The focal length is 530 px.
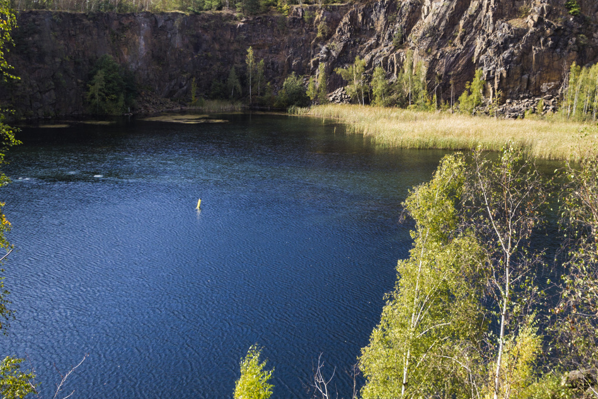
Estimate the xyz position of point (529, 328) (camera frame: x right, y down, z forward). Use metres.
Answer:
(7.51, 4.20, 16.69)

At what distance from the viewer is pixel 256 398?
44.2 feet

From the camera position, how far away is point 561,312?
1926cm

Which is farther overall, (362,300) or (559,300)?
(362,300)

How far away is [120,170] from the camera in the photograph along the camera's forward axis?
5462 cm

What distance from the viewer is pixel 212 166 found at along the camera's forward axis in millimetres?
55687

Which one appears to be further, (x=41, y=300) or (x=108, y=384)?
(x=41, y=300)

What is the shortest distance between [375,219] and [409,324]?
20.3m

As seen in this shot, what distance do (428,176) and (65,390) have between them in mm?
34220

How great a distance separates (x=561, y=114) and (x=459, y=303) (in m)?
68.2

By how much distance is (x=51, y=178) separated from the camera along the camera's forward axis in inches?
1960

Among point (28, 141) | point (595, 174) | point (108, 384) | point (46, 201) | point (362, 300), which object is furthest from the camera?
point (28, 141)

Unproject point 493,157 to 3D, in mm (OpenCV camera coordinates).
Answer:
(19609, -4203, 50988)

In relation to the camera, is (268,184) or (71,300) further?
(268,184)

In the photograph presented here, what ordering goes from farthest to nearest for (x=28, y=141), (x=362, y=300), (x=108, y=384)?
(x=28, y=141) → (x=362, y=300) → (x=108, y=384)

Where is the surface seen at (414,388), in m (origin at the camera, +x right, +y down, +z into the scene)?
(3.72, 5.97, 16.86)

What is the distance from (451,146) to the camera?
61927 mm

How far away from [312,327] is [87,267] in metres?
14.3

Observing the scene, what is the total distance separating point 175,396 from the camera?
19921 mm

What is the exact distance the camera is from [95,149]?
2579 inches

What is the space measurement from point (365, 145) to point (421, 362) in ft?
165

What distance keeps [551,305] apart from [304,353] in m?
10.5

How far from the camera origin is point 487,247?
19744 millimetres
